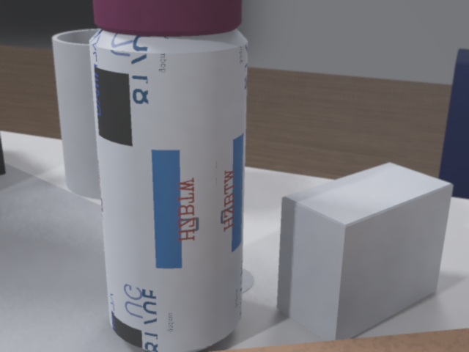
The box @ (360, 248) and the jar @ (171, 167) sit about 91 mm from each other.
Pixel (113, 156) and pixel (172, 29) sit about 54 mm from each other.
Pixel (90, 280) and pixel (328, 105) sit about 3577 mm from each other.
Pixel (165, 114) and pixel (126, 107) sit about 15 mm from each other.
